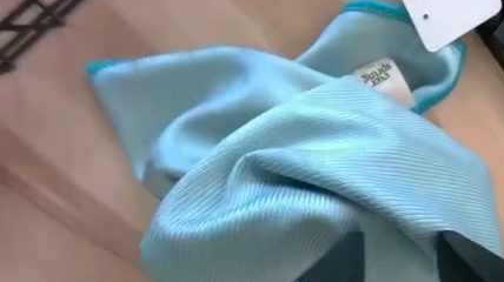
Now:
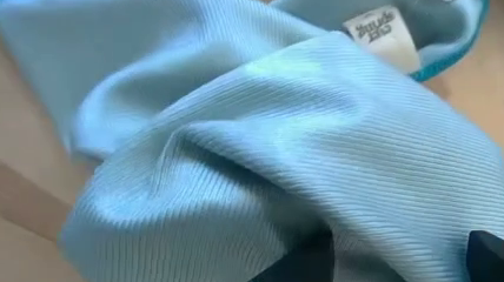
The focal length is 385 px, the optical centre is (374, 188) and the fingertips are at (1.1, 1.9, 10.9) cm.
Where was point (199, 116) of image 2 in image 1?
[257, 142]
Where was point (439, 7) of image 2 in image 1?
[426, 57]
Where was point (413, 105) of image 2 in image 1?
[422, 133]
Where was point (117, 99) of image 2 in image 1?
[184, 133]
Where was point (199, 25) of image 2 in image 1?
[244, 77]
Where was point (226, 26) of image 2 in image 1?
[264, 77]
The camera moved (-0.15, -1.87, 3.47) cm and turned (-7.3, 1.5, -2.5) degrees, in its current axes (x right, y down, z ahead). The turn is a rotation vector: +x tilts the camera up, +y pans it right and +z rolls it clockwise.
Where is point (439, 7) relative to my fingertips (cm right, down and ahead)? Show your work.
In image 1: (426, 57)
Lens distortion: small
Without the rotation = (426, 57) rotated by (7.3, -1.5, 2.5) degrees = (425, 2)
Disparity in x = 425 − 439 = -14 px
Pixels from centre = 425 − 374 = 51 px
Depth = (focal length × move right − pixels from centre × move ahead) / disparity = (385 × (-0.15) − 51 × 3.47) / (-14) = (-57.75 − 176.97) / (-14) = -234.72 / (-14) = 16.8 cm
Right of the camera = (x − centre x) × depth / focal length = (439 − 374) × 16.8 / 385 = 2.8 cm
Down from the camera = (y − centre y) × depth / focal length = (7 − 188) × 16.8 / 385 = -7.9 cm
From the fingertips = (right, down, depth) − fingertips = (2.8, -7.9, 16.8) − (1.1, 1.9, 10.9) = (1.7, -9.8, 5.9) cm
Between the fingers? no
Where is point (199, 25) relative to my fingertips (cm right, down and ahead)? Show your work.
In image 1: (244, 77)
Lens distortion: small
Without the rotation = (244, 77) rotated by (7.3, -1.5, 2.5) degrees = (232, 14)
Disparity in x = 232 − 199 = 33 px
Pixels from centre = 232 − 374 = -142 px
Depth = (focal length × move right − pixels from centre × move ahead) / disparity = (385 × (-0.15) − (-142) × 3.47) / 33 = (-57.75 − (-492.74)) / 33 = 434.99 / 33 = 13.2 cm
Right of the camera = (x − centre x) × depth / focal length = (199 − 374) × 13.2 / 385 = -6.0 cm
Down from the camera = (y − centre y) × depth / focal length = (25 − 188) × 13.2 / 385 = -5.6 cm
From the fingertips = (right, down, depth) − fingertips = (-6.0, -5.6, 13.2) − (1.1, 1.9, 10.9) = (-7.1, -7.5, 2.3) cm
Between the fingers? no
